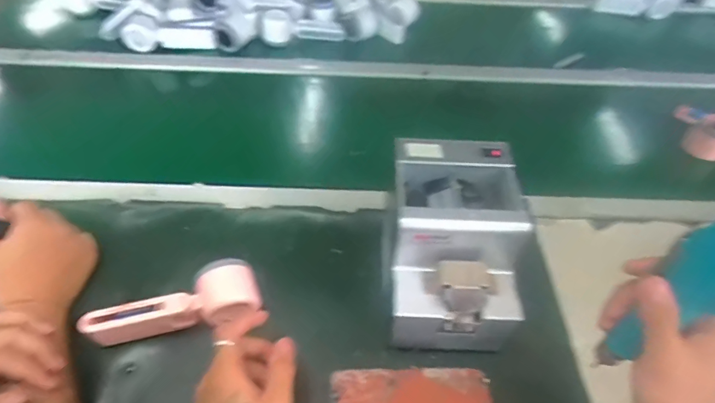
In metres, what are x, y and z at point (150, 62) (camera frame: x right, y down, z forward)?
(-0.413, -0.278, 0.862)

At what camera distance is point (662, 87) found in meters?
0.857

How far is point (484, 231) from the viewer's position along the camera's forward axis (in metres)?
0.396

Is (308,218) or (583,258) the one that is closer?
(308,218)

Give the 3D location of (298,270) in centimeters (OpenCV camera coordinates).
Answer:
(-7.2, 8.4, 52.8)

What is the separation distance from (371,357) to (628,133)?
35.87 inches

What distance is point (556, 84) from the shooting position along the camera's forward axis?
0.835m

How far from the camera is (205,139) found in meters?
1.324

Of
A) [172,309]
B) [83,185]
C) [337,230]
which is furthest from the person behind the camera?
[83,185]

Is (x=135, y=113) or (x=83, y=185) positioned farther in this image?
(x=135, y=113)

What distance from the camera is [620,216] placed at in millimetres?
599

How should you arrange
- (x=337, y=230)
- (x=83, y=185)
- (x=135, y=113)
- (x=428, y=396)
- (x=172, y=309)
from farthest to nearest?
(x=135, y=113) > (x=83, y=185) > (x=337, y=230) > (x=172, y=309) > (x=428, y=396)

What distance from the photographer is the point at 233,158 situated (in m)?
1.385

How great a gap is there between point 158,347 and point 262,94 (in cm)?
88.3

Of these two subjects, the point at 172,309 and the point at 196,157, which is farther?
the point at 196,157

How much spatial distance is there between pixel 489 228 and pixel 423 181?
0.095 meters

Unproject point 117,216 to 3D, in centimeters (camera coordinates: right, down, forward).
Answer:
(-30.6, 1.9, 54.8)

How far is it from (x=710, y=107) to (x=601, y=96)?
0.793 feet

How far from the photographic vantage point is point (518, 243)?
0.403 m

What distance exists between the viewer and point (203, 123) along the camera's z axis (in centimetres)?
129.1

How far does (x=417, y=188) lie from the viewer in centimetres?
47.4

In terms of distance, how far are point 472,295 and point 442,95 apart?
1.861 ft

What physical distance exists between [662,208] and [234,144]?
1109 millimetres
